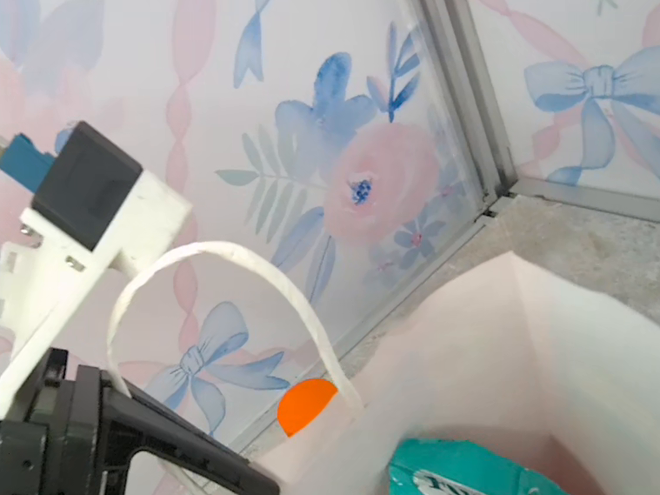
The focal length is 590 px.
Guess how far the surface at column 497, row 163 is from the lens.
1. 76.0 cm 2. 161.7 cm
1

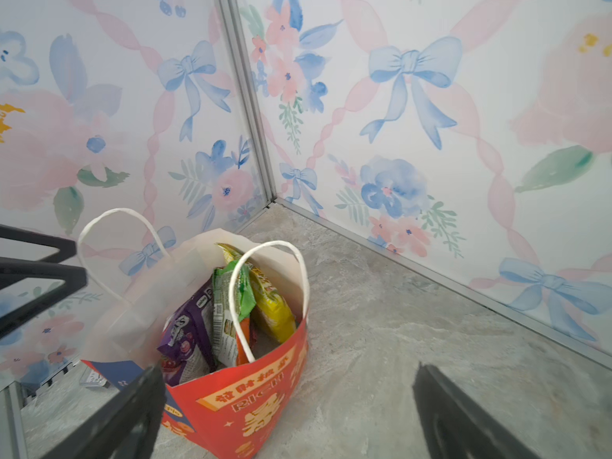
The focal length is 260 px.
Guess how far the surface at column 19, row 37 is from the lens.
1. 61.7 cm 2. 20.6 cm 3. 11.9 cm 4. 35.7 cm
4

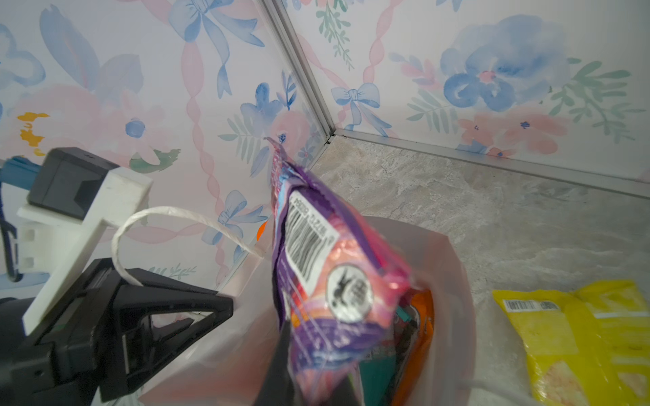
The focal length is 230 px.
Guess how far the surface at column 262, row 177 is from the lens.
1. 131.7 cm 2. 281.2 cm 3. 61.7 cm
3

